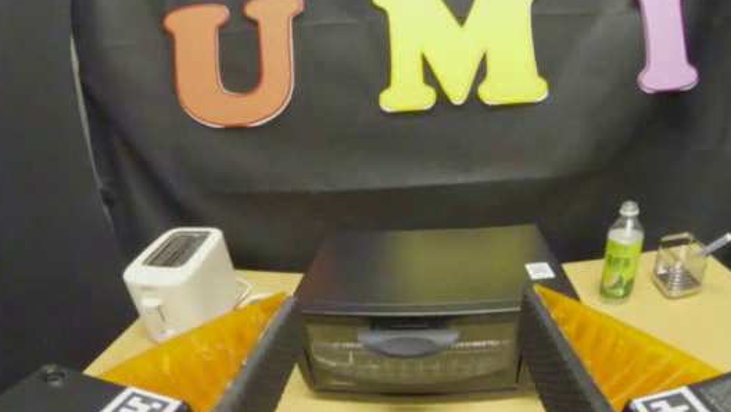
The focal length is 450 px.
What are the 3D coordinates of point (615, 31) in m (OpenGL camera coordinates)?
(0.512, 0.394, -0.745)

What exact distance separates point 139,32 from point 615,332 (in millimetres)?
1095

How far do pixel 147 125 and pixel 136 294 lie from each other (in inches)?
19.94

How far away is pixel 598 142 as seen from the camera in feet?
2.711

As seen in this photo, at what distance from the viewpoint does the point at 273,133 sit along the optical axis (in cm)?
91.9

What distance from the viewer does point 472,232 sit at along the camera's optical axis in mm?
674

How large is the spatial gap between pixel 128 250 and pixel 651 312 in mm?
1199

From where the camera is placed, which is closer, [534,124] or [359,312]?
[359,312]

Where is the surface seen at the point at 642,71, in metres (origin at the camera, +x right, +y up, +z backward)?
(0.578, 0.300, -0.761)

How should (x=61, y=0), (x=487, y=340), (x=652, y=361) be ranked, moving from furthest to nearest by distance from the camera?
1. (x=61, y=0)
2. (x=487, y=340)
3. (x=652, y=361)

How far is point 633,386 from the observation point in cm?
8.2

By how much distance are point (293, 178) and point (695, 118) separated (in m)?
0.910

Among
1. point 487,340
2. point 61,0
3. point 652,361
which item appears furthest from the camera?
point 61,0

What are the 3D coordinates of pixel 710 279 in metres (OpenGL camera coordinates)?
(0.666, -0.212, -0.684)

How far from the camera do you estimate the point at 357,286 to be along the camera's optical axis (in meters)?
0.545

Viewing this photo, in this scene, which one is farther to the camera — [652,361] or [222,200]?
[222,200]

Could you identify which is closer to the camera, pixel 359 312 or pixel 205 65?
pixel 359 312

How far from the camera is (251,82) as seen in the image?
892 millimetres

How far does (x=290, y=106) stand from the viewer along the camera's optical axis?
0.896 metres

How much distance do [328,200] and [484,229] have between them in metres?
0.382

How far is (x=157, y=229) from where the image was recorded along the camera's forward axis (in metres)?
1.032

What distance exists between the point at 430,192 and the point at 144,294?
593 millimetres

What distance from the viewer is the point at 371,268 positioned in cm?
58.7
